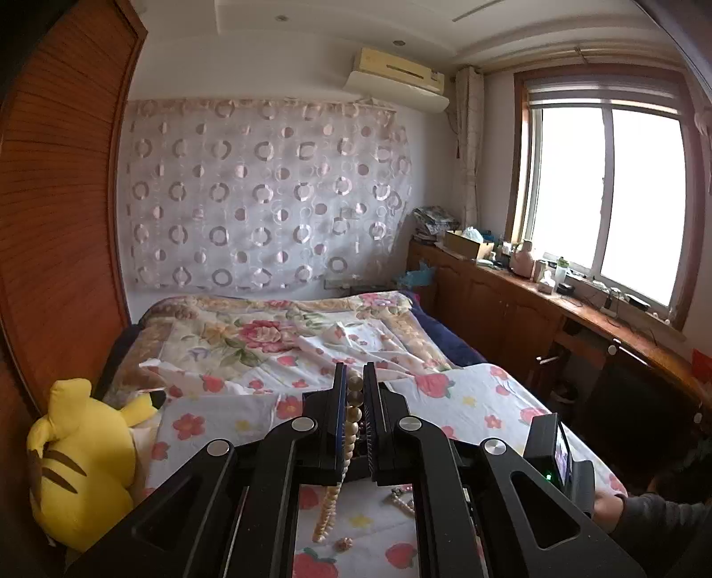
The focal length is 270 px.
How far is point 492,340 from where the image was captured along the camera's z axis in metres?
1.583

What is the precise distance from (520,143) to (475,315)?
1.385 metres

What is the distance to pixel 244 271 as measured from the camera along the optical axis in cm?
195.3

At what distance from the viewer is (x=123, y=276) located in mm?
1551

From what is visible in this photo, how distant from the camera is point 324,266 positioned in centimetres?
218.5

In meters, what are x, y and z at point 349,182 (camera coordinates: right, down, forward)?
(-0.051, -0.930, 1.973)

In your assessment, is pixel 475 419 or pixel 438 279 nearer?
pixel 475 419

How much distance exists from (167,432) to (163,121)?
6.799 feet

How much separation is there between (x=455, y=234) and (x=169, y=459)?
6.612 feet

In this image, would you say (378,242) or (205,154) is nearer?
(205,154)

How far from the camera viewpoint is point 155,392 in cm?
55.8

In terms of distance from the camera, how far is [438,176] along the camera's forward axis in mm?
2224

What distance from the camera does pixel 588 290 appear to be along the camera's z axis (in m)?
1.224

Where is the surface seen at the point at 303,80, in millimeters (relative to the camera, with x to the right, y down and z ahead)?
(-394, -1670, 1527)

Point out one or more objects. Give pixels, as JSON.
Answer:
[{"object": "pearl necklace", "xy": [351, 422]}, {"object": "wooden wardrobe", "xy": [57, 222]}, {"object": "yellow plush", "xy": [79, 462]}]

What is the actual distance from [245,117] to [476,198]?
191.2 centimetres

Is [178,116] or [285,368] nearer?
[285,368]

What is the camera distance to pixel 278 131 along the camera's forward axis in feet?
5.371
